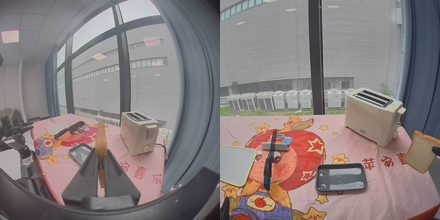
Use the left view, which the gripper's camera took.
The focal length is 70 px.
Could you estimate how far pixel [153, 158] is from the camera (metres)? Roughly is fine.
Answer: 0.29 m
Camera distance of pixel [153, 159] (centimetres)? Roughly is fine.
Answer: 29 cm
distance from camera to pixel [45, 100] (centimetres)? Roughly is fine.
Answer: 290 cm
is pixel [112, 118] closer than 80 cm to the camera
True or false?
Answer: false
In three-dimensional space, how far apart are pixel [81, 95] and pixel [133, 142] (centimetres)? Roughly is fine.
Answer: 155 cm
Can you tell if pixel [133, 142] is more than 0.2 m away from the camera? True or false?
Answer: true
